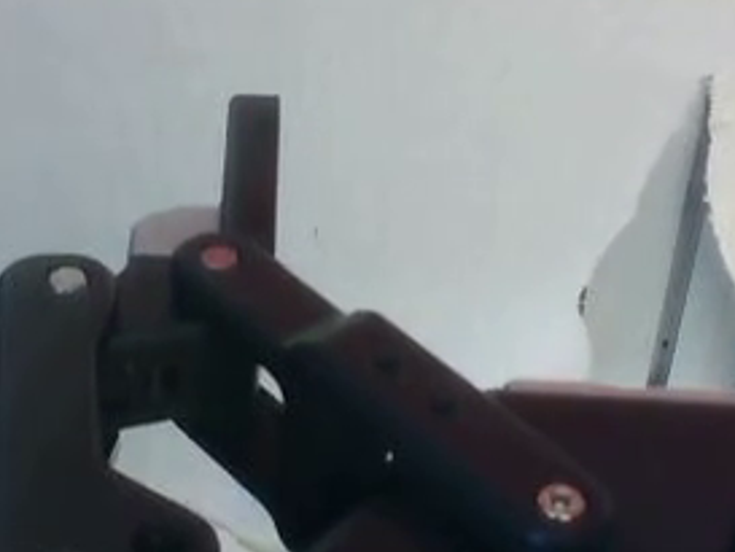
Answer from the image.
Depth estimate for the spot at pixel (165, 195), please. In centimeters, please. Roughly is fine.
Answer: Approx. 61 cm.
What's the depth to the spot at pixel (714, 246) (centimeters)? Roughly is fine.
Answer: Approx. 62 cm.
does the camera sit more than 120 cm from the spot at pixel (709, 249)
Answer: No.
